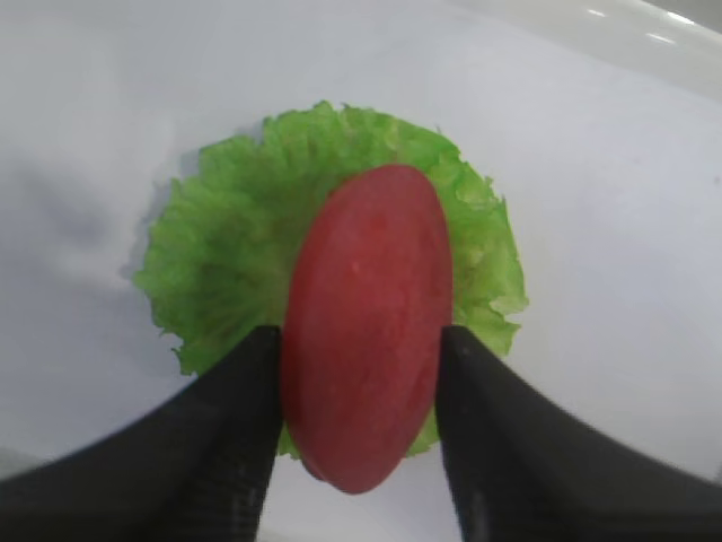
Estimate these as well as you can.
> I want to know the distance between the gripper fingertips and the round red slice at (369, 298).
0.8 in
